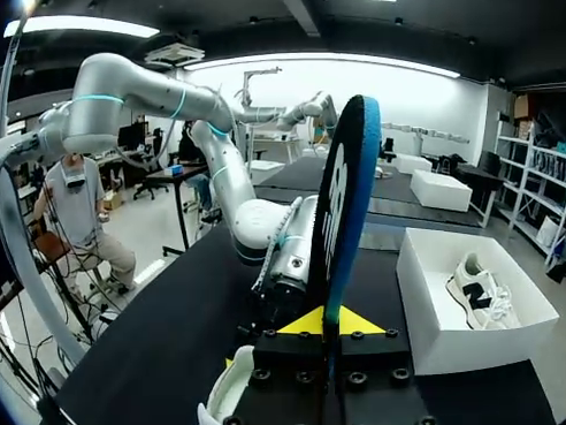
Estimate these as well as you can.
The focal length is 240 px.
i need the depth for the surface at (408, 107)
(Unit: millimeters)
3695
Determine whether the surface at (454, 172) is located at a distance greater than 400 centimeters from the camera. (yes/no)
no
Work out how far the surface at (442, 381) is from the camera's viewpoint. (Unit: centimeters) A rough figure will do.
29
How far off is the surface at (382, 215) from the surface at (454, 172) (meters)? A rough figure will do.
2.53
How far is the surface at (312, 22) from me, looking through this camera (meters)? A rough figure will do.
3.19
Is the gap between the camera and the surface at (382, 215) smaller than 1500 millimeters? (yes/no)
yes
